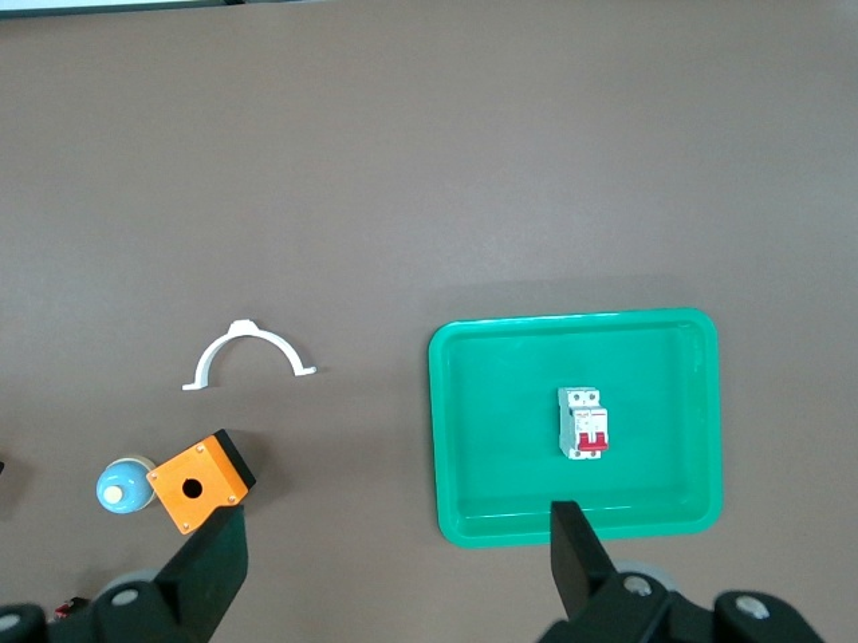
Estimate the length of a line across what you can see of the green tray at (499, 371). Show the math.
Physical span ≈ 33.7 cm
Edges: (433, 436), (719, 419)
Apparent span = √((719 - 433)² + (436 - 419)²) = 287 px
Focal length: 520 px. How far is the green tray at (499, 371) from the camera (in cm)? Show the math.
Distance from the camera = focal length · physical span / apparent span = 520 · 33.7 / 287 = 61.1 cm
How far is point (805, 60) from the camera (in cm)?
60.8
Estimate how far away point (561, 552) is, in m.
0.135
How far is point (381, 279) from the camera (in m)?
0.610
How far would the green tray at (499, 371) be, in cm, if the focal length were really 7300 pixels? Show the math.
Distance from the camera = focal length · physical span / apparent span = 7300 · 33.7 / 287 = 857.2 cm
